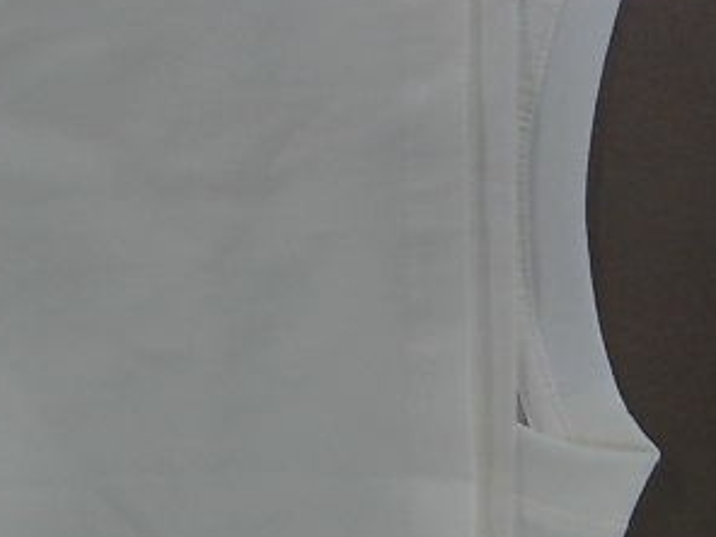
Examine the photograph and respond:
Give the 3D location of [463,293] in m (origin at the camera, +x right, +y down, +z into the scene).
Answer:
(0.031, 0.008, 0.328)

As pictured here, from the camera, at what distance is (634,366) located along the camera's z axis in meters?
0.324

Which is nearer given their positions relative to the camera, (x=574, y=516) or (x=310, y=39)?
(x=574, y=516)

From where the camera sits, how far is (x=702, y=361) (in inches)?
12.71

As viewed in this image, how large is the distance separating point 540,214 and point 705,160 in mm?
50

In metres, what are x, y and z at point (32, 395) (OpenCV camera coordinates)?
(-0.097, 0.038, 0.334)

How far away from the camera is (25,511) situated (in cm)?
32.9

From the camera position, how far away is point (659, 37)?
336 millimetres

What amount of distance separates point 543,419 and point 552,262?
46mm

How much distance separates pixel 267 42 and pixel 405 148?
0.053 m

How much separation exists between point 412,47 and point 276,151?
2.00 inches

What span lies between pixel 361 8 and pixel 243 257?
0.083m

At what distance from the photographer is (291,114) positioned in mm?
338

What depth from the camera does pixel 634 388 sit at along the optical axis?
32.3 cm

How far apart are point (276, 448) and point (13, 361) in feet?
0.276

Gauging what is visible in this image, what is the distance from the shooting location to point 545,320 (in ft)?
1.070

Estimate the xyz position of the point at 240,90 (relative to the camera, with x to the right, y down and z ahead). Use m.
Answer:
(-0.035, -0.053, 0.341)

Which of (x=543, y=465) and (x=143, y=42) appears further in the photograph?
(x=143, y=42)

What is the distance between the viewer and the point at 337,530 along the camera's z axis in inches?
12.65

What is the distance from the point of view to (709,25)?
1.099ft

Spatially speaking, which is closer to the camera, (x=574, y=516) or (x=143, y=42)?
(x=574, y=516)
